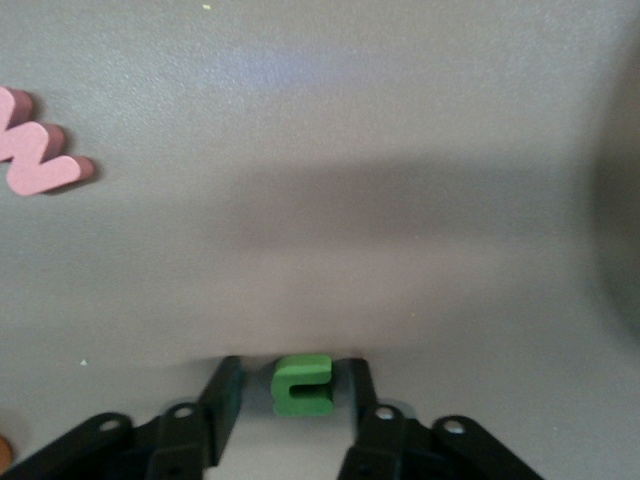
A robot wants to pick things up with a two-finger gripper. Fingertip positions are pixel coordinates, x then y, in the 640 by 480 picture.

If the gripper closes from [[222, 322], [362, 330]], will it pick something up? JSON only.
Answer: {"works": false, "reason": "misses"}

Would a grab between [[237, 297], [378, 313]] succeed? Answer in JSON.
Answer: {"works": false, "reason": "misses"}

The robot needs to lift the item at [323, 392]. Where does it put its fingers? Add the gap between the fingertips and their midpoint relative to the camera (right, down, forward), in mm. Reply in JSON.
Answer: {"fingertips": [[287, 440], [318, 318]], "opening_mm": 57, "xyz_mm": [-8, 56, 155]}

